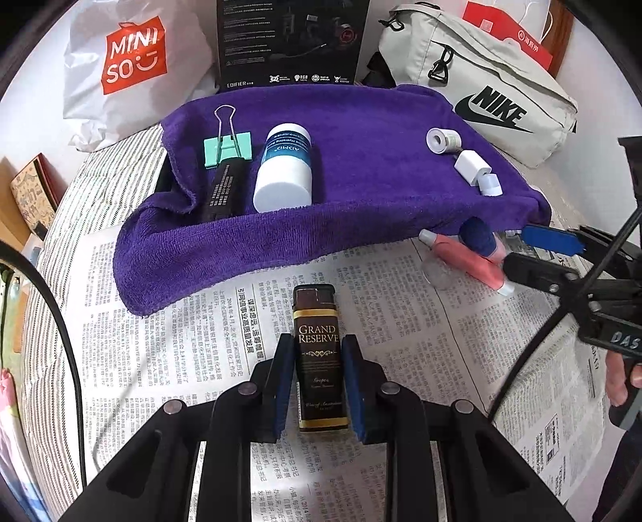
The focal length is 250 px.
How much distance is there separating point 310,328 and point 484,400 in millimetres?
117

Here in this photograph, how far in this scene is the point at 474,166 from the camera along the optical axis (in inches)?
7.33

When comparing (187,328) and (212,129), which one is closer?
(187,328)

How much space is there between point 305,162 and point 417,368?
14.1 cm

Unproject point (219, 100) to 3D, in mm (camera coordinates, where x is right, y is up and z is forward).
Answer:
(-106, 194, 200)

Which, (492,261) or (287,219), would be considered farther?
(492,261)

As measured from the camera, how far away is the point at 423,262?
159mm

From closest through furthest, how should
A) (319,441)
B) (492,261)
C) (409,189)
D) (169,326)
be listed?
(319,441) < (169,326) < (492,261) < (409,189)

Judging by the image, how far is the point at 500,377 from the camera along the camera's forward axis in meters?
0.120

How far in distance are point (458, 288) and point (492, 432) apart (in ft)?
0.388

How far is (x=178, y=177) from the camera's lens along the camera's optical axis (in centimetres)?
14.4

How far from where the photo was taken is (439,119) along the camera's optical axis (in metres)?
0.249

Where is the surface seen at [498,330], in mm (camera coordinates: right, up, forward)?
(127, -36, 136)

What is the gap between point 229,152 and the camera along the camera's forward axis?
17.8 centimetres

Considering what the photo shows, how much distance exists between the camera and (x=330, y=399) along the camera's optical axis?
0.344ft

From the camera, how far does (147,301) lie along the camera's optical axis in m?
0.120

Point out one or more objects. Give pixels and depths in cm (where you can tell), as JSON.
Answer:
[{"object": "purple towel", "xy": [361, 160], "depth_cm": 19.8}, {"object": "newspaper", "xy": [180, 341], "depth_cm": 12.0}, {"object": "white Miniso bag", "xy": [128, 68]}, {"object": "red bag", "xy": [510, 31]}, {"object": "mint binder clip", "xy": [228, 148], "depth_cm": 17.7}, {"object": "grey Nike bag", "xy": [493, 100]}]

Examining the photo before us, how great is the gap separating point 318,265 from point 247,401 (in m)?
0.097
